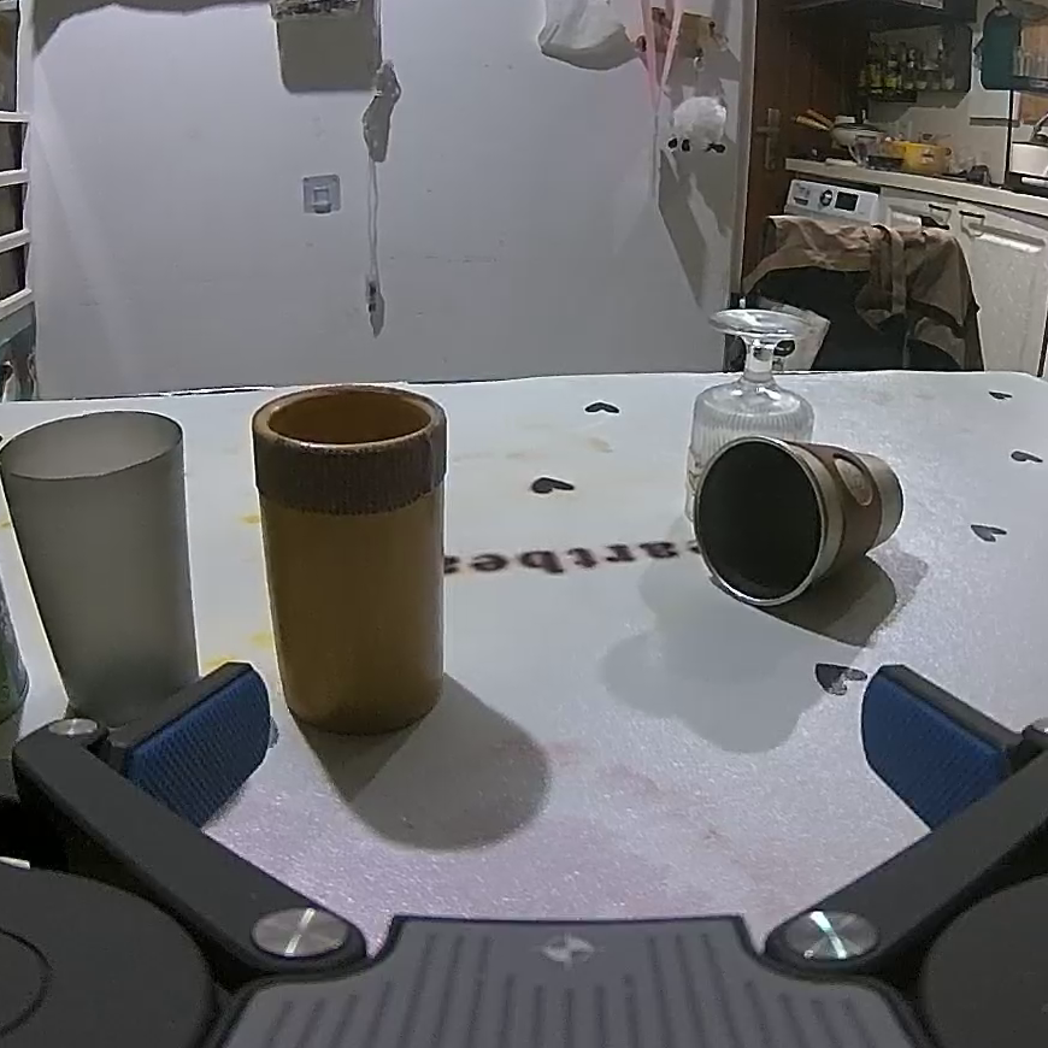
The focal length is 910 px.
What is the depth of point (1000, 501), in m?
0.584
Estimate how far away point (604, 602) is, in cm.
45.2
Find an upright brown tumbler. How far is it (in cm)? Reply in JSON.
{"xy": [349, 551], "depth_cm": 31.2}
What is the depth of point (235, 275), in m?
1.295
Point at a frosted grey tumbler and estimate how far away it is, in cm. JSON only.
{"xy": [99, 547], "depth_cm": 30.2}
